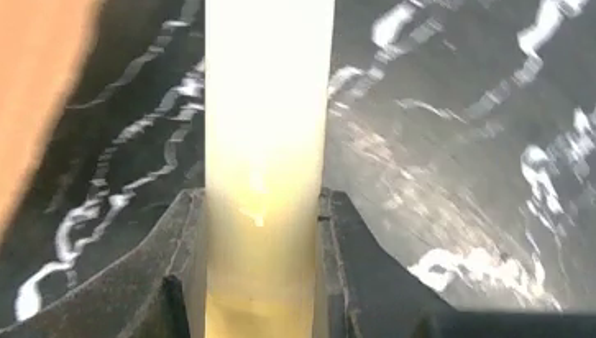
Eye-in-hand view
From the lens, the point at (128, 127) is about 376 millimeters away.
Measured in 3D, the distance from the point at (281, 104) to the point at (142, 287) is 48 millimeters.
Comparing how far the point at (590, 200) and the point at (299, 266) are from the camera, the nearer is the point at (299, 266).
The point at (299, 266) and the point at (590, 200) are 244 millimeters apart.
